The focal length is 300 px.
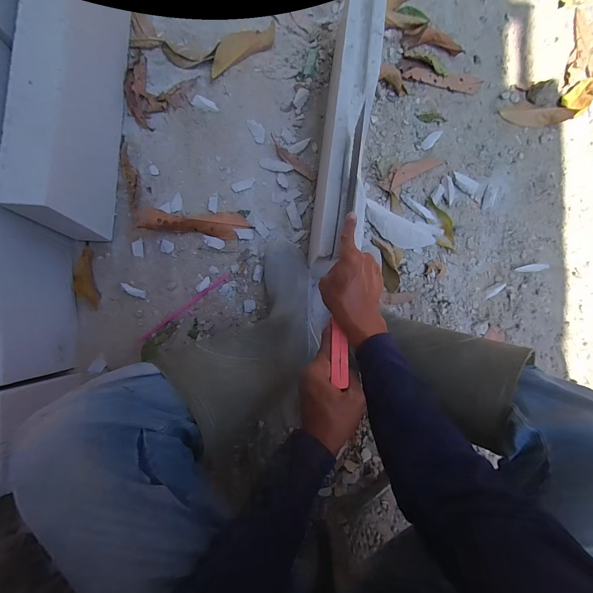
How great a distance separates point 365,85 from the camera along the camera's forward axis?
577 mm

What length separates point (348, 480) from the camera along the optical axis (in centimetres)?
62.6

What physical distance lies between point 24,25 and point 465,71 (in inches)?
38.84

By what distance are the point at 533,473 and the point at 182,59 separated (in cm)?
102.7

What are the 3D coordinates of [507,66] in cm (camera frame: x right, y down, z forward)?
(58.5, -63.6, 82.6)

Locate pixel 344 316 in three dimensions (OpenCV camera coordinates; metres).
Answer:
(0.063, 0.026, 0.391)

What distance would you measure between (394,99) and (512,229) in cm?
45.6

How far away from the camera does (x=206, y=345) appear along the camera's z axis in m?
0.66

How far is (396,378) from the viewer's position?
1.193 feet

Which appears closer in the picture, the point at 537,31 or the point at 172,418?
the point at 172,418

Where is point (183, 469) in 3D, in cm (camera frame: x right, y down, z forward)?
(-13.4, 20.5, 35.5)

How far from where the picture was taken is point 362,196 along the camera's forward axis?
1.749 feet

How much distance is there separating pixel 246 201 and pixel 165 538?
60.8cm

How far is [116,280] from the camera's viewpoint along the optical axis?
25.91 inches

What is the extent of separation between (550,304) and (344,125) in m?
0.68

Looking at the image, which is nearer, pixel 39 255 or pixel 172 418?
pixel 172 418

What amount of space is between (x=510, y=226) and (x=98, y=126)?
98.8 centimetres

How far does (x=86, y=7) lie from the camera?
58.5 cm

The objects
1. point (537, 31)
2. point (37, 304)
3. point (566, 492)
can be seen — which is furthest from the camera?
point (537, 31)

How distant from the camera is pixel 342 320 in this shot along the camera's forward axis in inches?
15.67

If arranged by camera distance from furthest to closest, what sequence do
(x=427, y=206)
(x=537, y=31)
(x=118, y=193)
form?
(x=537, y=31) > (x=427, y=206) > (x=118, y=193)

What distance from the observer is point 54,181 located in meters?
0.51
